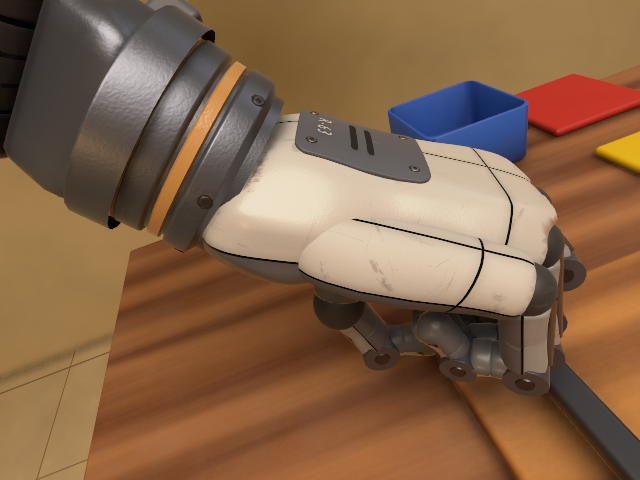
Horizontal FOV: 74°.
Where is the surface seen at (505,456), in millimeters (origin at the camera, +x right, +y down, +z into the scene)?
(76, 89, 173)

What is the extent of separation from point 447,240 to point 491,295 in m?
0.018

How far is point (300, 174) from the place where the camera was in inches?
4.42

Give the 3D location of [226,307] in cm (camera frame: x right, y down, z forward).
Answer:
(-6.8, 4.9, 30.7)

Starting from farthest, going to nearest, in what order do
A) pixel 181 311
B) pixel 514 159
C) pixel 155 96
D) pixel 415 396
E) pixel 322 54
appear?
pixel 322 54, pixel 514 159, pixel 181 311, pixel 415 396, pixel 155 96

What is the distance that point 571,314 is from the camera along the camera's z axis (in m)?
0.215

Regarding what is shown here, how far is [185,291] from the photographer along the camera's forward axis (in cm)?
33.5

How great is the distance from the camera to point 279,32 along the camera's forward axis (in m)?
1.211

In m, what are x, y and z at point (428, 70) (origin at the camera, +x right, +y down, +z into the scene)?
(0.356, -0.556, 1.384)

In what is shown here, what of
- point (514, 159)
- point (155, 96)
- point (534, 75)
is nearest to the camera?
point (155, 96)

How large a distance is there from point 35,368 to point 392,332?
182.5cm

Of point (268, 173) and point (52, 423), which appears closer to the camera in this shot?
point (268, 173)

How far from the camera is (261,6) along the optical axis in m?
1.165

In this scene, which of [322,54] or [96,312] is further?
[96,312]

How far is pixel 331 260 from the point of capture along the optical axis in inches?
4.32

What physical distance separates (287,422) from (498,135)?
0.266 meters

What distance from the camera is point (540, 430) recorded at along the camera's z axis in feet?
0.575

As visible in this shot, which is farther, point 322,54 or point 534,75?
point 534,75

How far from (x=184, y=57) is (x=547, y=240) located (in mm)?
109

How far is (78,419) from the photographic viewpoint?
4.376 ft

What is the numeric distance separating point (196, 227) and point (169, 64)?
4.0cm

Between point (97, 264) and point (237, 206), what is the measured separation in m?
1.528

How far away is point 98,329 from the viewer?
5.189 feet
